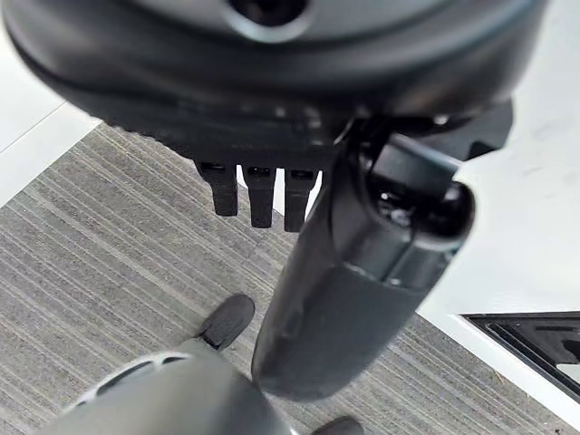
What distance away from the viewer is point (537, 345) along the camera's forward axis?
0.521 meters

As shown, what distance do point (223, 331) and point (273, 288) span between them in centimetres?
13.6

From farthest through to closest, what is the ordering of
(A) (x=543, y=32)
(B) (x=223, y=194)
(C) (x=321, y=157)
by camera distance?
(A) (x=543, y=32) > (B) (x=223, y=194) > (C) (x=321, y=157)

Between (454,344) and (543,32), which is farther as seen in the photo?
(454,344)

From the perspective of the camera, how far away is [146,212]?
602 mm

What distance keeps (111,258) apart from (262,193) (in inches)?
22.63

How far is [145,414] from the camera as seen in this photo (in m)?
0.167

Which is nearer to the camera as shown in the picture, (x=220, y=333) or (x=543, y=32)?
(x=543, y=32)

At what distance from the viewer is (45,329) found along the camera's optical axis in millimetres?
512

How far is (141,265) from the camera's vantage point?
0.574 m

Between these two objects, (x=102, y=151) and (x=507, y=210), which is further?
(x=102, y=151)

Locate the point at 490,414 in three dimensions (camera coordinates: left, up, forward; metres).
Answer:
(-0.437, -0.434, 0.632)

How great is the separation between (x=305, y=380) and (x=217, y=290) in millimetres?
552

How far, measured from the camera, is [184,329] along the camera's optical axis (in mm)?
564

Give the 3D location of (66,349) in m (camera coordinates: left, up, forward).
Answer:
(0.446, -0.229, 0.513)

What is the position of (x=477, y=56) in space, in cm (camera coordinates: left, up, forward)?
(-2.5, 2.4, 3.9)

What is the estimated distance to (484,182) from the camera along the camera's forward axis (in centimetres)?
27.1

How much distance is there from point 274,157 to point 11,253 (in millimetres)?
716

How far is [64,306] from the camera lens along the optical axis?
52.7cm

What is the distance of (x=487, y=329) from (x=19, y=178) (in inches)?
39.72

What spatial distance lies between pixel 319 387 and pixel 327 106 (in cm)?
8.5

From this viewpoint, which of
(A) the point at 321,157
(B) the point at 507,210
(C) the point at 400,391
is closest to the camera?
(A) the point at 321,157

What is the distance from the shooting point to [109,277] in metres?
0.556
